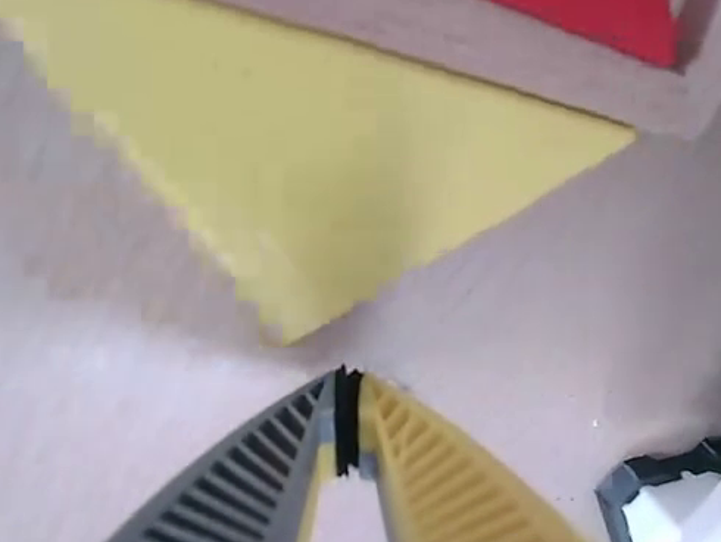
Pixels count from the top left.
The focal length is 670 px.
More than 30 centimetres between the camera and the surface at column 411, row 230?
No
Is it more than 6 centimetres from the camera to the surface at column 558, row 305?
Yes
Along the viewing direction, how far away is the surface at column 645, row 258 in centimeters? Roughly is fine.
14
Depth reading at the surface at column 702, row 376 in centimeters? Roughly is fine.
18
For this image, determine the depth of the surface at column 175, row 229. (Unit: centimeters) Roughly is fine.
10
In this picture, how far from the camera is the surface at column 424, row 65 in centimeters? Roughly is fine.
10
